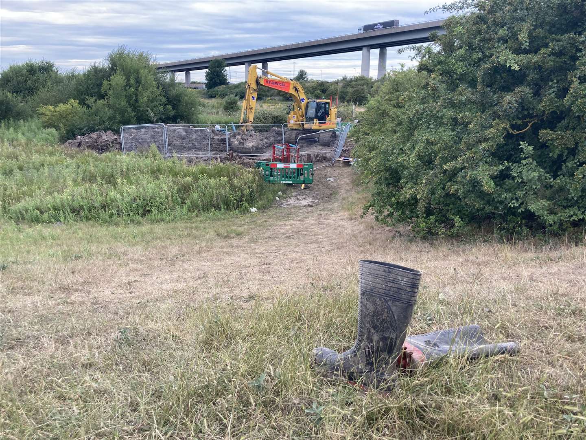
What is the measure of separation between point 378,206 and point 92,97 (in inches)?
889

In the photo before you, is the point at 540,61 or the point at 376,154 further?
the point at 376,154

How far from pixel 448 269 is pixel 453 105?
411cm

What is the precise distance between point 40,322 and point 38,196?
361 inches

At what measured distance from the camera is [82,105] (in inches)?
1014

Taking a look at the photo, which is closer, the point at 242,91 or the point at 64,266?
the point at 64,266

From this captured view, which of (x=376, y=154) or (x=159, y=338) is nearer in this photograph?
(x=159, y=338)

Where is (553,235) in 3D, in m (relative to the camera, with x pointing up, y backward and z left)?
(-0.28, -7.61, -4.62)

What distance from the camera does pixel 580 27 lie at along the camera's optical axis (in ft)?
24.0

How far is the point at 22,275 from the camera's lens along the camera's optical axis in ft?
20.4

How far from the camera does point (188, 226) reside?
11.2 meters

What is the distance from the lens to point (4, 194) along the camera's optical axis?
1222cm

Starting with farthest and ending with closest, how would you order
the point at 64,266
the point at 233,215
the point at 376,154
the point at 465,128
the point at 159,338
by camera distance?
the point at 233,215 > the point at 376,154 > the point at 465,128 > the point at 64,266 > the point at 159,338

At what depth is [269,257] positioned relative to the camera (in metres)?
8.48

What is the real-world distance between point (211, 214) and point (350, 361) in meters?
9.98

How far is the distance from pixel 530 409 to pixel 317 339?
1612 millimetres

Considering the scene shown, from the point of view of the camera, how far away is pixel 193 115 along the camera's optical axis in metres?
28.5

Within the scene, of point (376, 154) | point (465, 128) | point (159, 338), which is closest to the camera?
point (159, 338)

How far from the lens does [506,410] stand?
258cm

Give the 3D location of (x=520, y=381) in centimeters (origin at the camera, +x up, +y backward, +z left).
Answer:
(-108, -286, -152)

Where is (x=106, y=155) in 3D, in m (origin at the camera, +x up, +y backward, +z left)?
(2.47, -16.58, 7.20)

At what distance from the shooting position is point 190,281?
21.0 ft

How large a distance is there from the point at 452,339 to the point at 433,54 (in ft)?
25.0
